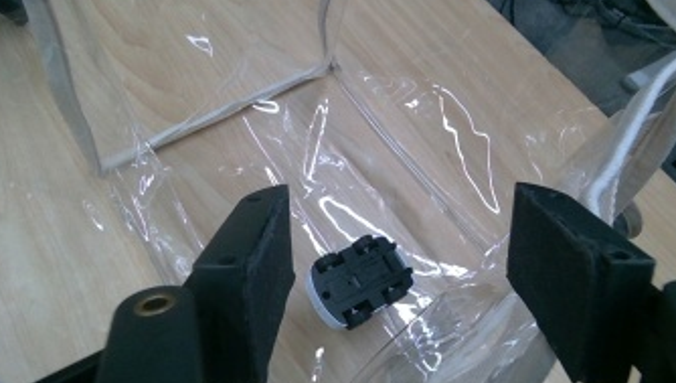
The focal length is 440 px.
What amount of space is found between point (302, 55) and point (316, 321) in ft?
0.732

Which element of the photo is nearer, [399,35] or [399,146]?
[399,146]

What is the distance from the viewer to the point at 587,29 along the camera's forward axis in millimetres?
1525

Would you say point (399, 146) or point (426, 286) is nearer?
point (426, 286)

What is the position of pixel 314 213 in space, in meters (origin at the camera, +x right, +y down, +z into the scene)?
(-0.016, 0.016, 0.313)

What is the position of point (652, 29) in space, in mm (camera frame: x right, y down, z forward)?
(1207, -621, 1590)

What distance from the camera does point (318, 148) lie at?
338 mm

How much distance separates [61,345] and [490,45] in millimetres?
424

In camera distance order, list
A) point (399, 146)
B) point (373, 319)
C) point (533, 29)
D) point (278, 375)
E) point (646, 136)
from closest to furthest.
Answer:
point (646, 136), point (278, 375), point (373, 319), point (399, 146), point (533, 29)

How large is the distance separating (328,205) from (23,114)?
219 mm

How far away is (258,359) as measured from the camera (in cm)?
7.4

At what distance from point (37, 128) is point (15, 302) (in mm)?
120

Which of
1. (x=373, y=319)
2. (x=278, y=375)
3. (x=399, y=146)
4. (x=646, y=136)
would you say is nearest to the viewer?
(x=646, y=136)

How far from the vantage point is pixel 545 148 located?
0.379m

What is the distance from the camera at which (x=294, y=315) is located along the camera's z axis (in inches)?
10.97

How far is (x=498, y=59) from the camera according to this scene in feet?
1.387

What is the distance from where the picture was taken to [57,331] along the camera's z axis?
25.5 cm

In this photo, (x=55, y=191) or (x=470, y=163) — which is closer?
(x=55, y=191)

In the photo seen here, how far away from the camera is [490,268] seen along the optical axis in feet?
1.029

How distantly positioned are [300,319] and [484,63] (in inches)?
11.69

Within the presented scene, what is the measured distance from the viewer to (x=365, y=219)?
31.7cm

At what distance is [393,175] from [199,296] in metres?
0.277

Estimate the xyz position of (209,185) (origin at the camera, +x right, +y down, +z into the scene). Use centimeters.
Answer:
(-8.8, -0.4, 31.0)
